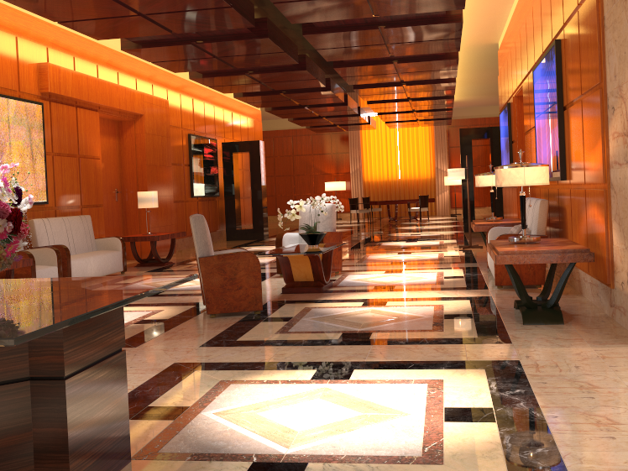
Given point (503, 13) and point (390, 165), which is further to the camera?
point (390, 165)

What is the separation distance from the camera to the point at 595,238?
20.6 feet

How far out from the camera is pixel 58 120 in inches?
438

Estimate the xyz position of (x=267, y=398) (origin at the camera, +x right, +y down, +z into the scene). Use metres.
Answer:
(-0.26, 0.90, 4.14)

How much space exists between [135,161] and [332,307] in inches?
312

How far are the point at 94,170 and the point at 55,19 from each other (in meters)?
3.94

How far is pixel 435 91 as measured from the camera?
16607 mm

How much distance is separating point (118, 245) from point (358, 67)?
5113 millimetres

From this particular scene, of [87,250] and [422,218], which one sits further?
[422,218]

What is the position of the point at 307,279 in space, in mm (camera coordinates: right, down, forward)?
(-71, 492, 8454)

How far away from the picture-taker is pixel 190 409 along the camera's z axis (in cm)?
400

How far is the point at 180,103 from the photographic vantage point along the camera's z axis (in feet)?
53.6

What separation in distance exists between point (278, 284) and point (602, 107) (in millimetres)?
4712

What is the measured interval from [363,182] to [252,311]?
23.0 m

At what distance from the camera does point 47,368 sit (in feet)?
8.95

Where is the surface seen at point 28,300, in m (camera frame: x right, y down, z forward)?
(-1.13, 0.26, 2.96)

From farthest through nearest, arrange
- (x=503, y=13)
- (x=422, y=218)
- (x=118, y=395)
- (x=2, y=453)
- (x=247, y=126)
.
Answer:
(x=422, y=218)
(x=247, y=126)
(x=503, y=13)
(x=118, y=395)
(x=2, y=453)

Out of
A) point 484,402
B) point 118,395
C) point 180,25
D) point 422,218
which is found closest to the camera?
point 118,395

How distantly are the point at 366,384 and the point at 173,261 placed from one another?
952cm

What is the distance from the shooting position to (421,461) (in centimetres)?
309

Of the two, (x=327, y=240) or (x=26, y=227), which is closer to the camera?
(x=26, y=227)

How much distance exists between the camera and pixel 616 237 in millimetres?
5712

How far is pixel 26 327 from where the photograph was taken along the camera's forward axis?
7.63ft
